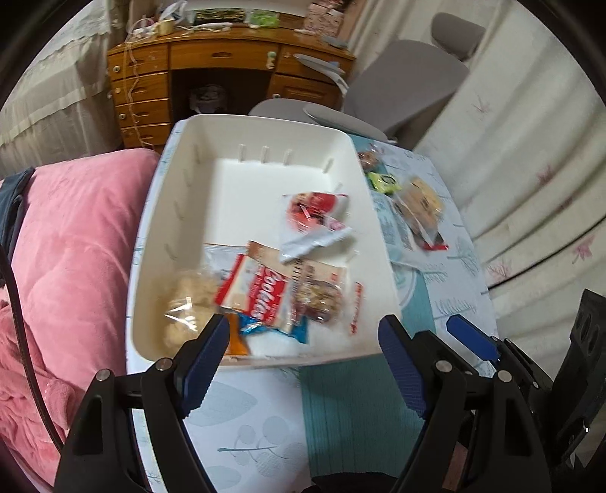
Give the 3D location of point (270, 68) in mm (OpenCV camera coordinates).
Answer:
(-137, -841, 784)

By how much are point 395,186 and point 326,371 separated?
0.347 m

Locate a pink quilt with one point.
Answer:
(76,235)

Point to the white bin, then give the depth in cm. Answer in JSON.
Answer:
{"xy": [261, 131], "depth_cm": 31.1}

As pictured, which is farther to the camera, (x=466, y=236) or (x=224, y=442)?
(x=466, y=236)

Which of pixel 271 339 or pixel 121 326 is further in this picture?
pixel 121 326

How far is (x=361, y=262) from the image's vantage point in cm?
28.4

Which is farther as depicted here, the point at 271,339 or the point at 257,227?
the point at 257,227

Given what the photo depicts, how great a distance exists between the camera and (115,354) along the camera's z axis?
31.0 centimetres

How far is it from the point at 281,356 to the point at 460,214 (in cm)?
53.8

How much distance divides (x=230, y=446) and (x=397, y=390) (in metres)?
0.226

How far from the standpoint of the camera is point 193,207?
297mm

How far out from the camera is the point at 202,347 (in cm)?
8.3

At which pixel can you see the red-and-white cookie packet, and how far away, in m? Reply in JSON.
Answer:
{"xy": [261, 294], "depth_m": 0.236}

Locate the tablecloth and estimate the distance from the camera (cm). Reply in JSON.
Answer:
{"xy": [246, 429], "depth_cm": 20.1}

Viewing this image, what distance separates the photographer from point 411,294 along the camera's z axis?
33.5 centimetres

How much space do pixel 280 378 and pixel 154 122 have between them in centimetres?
129.8

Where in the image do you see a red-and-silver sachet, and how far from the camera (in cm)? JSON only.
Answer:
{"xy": [314, 220], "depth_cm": 27.5}

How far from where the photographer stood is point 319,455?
0.667 ft

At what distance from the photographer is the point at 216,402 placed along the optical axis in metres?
0.207

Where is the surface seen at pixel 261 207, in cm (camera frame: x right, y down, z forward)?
(-5.7, -7.1, 32.7)

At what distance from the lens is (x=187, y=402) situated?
6.2 centimetres
